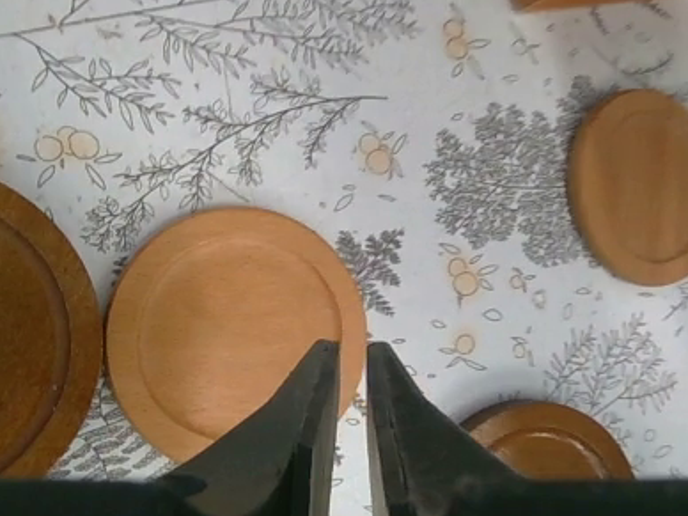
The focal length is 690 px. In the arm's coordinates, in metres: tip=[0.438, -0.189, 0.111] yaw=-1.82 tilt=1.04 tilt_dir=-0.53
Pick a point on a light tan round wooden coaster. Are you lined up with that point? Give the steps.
Light tan round wooden coaster: at (226, 298)
Where the gripper would land, going straight down: (238, 347)
Offset right in the picture ≈ -0.005 m
Offset up in the picture ≈ 0.016 m
Picture right, in the arm's axes = (cos(yaw), sin(yaw)) = (cos(-1.82), sin(-1.82)) = (-0.247, -0.969)
Picture up, in the arm's axes = (-sin(yaw), cos(yaw)) = (0.969, -0.247)
Move = offset right · picture right + offset up · picture up = -0.005 · (-0.247, -0.969) + 0.016 · (0.969, -0.247) = (0.017, 0.001) m
Goal = tip + move = (0.438, -0.189) + (0.017, 0.001) = (0.455, -0.188) m
Length of the move = √(0.017² + 0.001²) = 0.017 m
Lined up (within 0.02 m)? 0.017 < 0.02, so yes
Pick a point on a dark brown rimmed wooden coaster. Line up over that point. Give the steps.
Dark brown rimmed wooden coaster: at (548, 440)
Where the gripper would land, going straight down: (238, 347)
Offset right in the picture ≈ 0.125 m
Offset up in the picture ≈ -0.037 m
Picture right, in the arm's axes = (cos(yaw), sin(yaw)) = (cos(-1.82), sin(-1.82)) = (-0.247, -0.969)
Picture up, in the arm's axes = (-sin(yaw), cos(yaw)) = (0.969, -0.247)
Move = offset right · picture right + offset up · picture up = 0.125 · (-0.247, -0.969) + (-0.037) · (0.969, -0.247) = (-0.067, -0.112) m
Goal = tip + move = (0.438, -0.189) + (-0.067, -0.112) = (0.371, -0.301) m
Length of the move = √((-0.067)² + (-0.112)²) = 0.131 m
Already lined up (within 0.02 m)? 0.131 ≥ 0.02, so no
